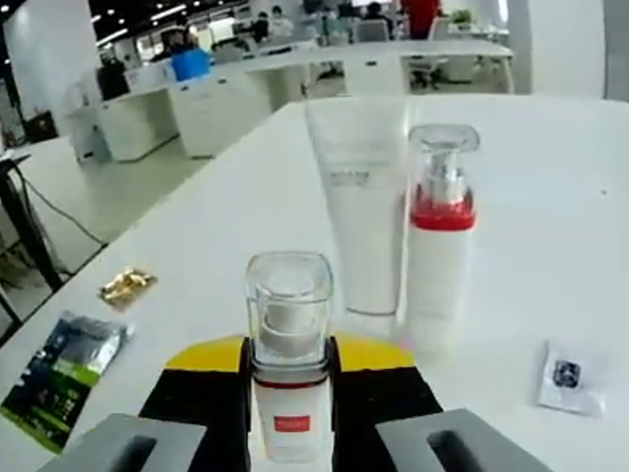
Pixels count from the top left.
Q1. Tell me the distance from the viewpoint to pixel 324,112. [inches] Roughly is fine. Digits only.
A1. 7

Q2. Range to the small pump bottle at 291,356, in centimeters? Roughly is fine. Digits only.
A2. 10

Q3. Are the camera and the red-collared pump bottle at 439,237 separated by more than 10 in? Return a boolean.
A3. False

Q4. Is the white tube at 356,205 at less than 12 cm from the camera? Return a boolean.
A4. False

